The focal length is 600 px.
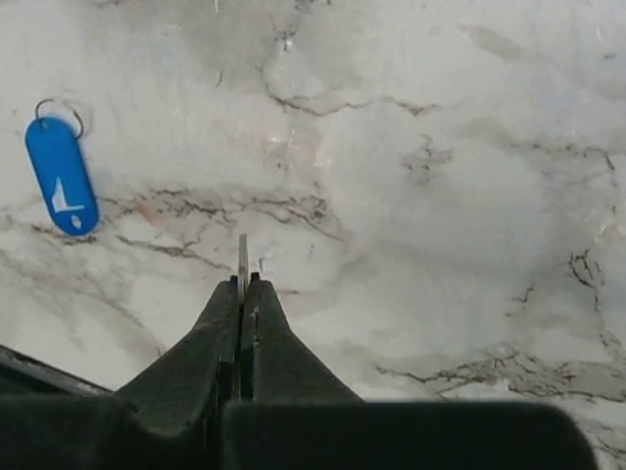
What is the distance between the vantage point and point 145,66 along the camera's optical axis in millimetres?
207

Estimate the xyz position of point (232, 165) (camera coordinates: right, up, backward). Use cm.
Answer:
(-2.9, 2.5, -21.3)

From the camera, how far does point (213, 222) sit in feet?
0.729

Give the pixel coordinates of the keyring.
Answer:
(61, 169)

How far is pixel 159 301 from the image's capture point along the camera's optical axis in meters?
0.241

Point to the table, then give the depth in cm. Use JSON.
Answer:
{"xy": [466, 78], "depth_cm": 18.6}

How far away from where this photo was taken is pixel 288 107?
201 mm

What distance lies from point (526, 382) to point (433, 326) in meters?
0.038

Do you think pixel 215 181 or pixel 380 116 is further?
pixel 215 181

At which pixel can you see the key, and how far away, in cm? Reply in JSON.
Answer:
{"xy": [242, 257], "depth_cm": 22.0}

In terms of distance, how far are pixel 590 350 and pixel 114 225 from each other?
179 millimetres

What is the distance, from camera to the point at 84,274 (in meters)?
0.244

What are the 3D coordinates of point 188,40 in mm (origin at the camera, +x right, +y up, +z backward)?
(-43, 67, -200)

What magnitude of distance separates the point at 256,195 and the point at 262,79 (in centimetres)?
4.1

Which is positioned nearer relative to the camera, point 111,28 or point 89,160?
point 111,28

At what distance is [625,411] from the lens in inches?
8.39

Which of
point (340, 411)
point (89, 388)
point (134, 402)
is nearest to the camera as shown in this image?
point (340, 411)

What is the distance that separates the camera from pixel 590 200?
0.191 m

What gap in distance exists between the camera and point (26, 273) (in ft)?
0.824

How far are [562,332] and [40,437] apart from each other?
203 mm
